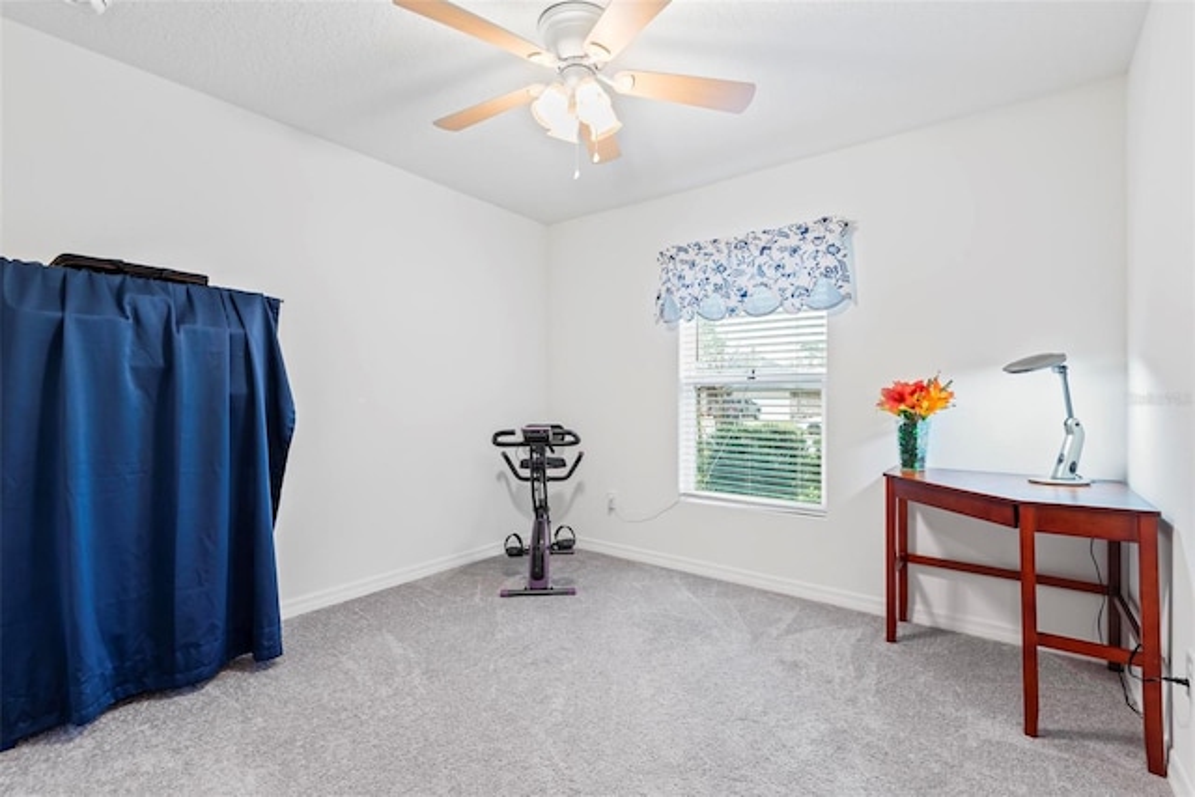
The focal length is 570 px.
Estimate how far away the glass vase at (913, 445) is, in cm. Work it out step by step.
Opposite edges: (914, 419), (909, 471)
Actual span ≈ 23.0 cm
Span in the image = √((914 - 909)² + (471 - 419)²) = 52 px
Depth = focal length · actual span / span in the image = 570 · 23.0 / 52 = 252.1 cm
